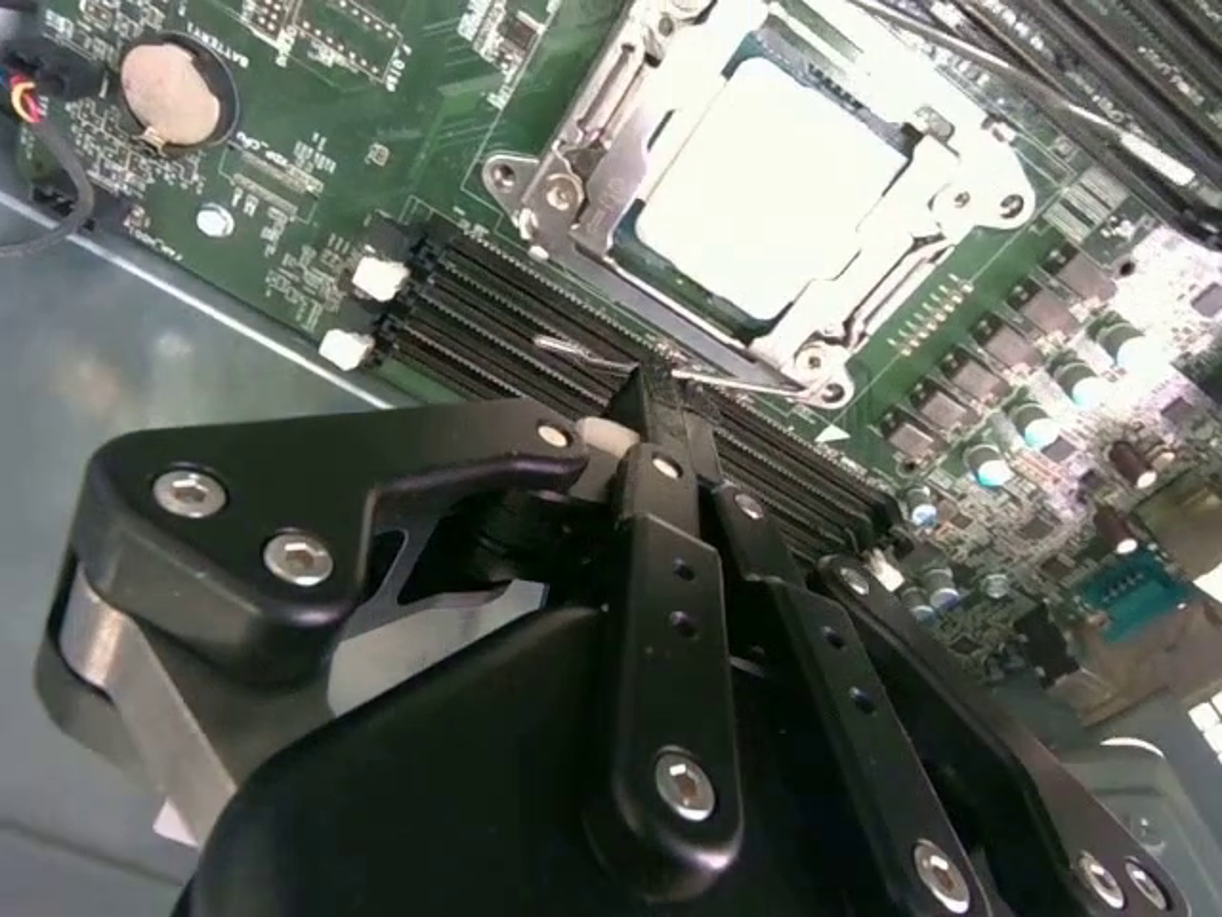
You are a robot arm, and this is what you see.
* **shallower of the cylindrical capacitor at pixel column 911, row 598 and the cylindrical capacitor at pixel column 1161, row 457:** The cylindrical capacitor at pixel column 1161, row 457
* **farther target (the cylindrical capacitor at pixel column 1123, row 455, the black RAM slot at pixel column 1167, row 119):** The cylindrical capacitor
